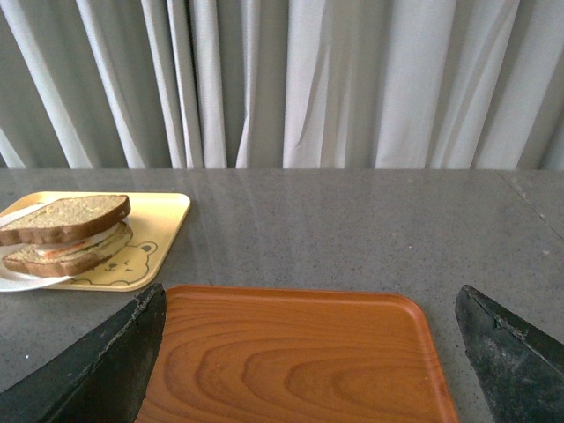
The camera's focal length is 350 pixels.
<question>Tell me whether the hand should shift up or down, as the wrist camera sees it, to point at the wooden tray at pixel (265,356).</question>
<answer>down</answer>
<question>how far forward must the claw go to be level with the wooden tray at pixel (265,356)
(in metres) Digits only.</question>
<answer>0.156</answer>
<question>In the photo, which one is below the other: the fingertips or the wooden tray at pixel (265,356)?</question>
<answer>the wooden tray at pixel (265,356)</answer>
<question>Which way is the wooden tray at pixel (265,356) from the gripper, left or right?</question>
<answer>left</answer>
